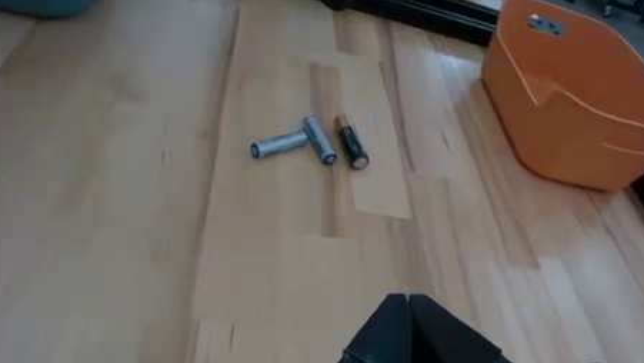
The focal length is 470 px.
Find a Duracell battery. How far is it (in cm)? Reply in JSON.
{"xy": [353, 149], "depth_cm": 33.3}
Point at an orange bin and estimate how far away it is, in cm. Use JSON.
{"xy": [594, 117], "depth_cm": 34.5}
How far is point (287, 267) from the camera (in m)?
0.263
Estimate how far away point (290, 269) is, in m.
0.263
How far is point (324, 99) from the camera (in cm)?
37.9
